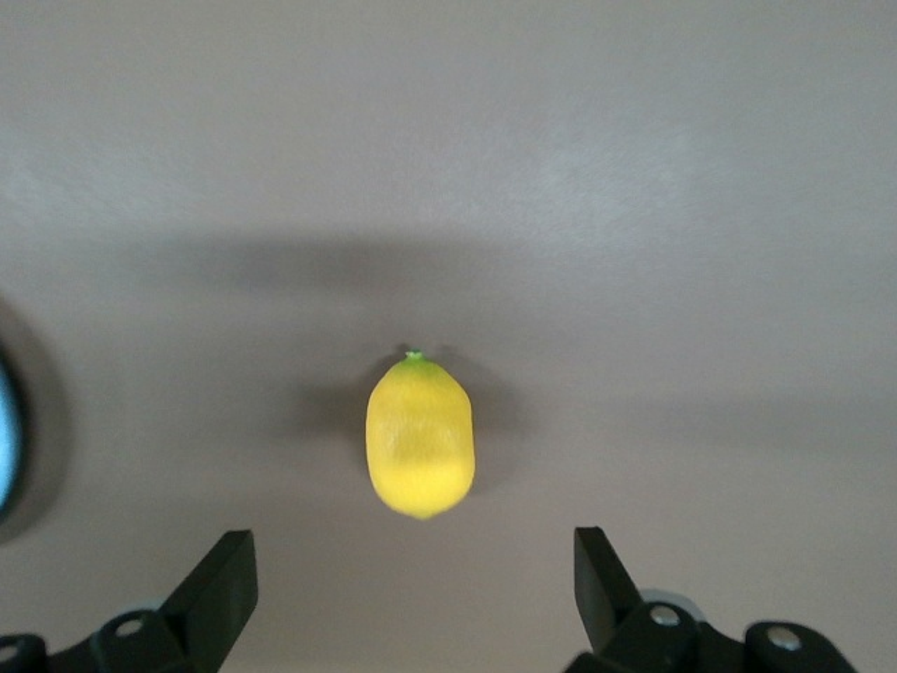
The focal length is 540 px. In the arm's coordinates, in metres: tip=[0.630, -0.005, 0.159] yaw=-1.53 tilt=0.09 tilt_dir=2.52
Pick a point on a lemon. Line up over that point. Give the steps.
Lemon: pixel (418, 436)
Spot straight below the gripper: (441, 411)
Offset right in the image ≈ -0.012 m
Offset up in the image ≈ -0.012 m
Image right, in the arm's axes = (cos(yaw), sin(yaw)) = (cos(-1.53), sin(-1.53)) = (0.041, -0.999)
Image up, in the arm's axes = (-sin(yaw), cos(yaw)) = (0.999, 0.041)
Move = offset right × image right + offset up × image up = -0.012 × (0.041, -0.999) + (-0.012) × (0.999, 0.041) = (-0.012, 0.011) m
Target = tip + move = (0.630, -0.005) + (-0.012, 0.011) = (0.618, 0.006) m
Length of the move = √((-0.012)² + 0.011²) = 0.016 m
Lined up before the move (within 0.02 m)? 0.016 < 0.02, so yes
